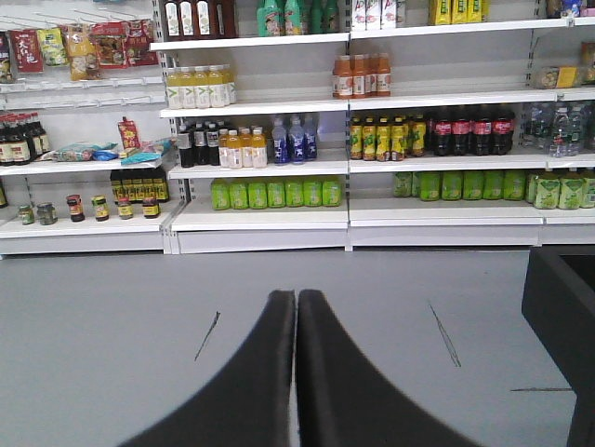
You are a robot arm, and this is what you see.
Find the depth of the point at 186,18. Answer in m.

about 2.016 metres

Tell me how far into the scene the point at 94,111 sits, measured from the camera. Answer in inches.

about 98.3 inches

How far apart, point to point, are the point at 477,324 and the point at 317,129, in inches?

about 49.7 inches

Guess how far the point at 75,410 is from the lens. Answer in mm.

about 1378 millimetres

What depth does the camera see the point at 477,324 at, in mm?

about 1663 millimetres

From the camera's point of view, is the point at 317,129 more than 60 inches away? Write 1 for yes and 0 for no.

1

